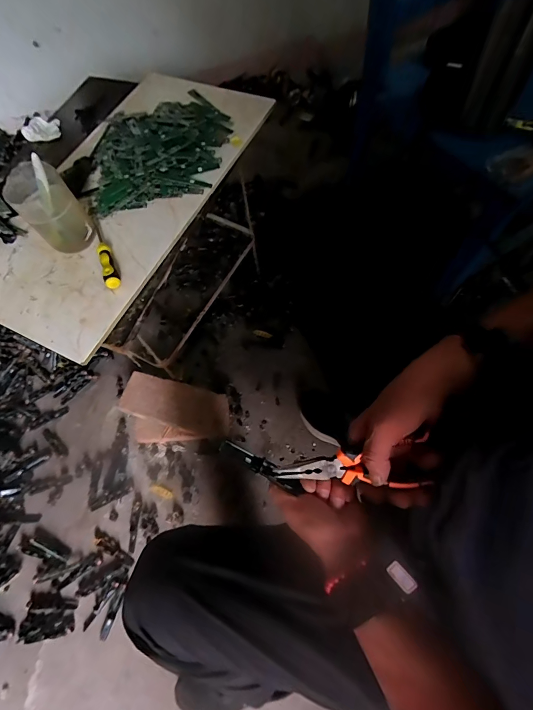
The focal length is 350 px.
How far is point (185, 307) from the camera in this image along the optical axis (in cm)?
97.3

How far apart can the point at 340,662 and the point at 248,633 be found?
0.08m

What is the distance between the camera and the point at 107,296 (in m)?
0.50

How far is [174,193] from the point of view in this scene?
1.899 feet

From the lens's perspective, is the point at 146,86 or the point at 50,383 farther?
the point at 50,383

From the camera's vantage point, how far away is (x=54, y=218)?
19.37 inches

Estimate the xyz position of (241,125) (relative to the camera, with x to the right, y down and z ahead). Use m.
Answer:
(-0.045, -0.405, 0.623)

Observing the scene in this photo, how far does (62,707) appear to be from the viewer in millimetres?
645

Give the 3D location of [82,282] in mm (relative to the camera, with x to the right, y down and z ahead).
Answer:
(-271, -106, 518)

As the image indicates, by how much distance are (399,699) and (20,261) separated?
68.6 centimetres

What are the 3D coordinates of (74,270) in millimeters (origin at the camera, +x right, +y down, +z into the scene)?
(-288, -126, 529)

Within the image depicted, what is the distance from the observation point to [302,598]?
13.12 inches

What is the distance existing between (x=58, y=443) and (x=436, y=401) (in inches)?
33.66

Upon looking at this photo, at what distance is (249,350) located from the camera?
0.92m

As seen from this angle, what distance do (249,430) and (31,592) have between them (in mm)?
550

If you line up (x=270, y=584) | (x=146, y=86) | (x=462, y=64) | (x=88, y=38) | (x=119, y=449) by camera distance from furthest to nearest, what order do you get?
(x=88, y=38) → (x=119, y=449) → (x=146, y=86) → (x=462, y=64) → (x=270, y=584)

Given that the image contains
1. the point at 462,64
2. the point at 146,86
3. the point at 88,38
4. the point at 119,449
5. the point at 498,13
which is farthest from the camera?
the point at 88,38

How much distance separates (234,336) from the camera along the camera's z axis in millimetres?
944

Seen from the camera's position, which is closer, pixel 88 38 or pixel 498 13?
pixel 498 13

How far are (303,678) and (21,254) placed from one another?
0.65 meters

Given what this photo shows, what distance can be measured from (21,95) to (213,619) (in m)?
1.53

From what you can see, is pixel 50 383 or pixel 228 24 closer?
pixel 50 383

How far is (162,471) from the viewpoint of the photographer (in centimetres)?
80.7
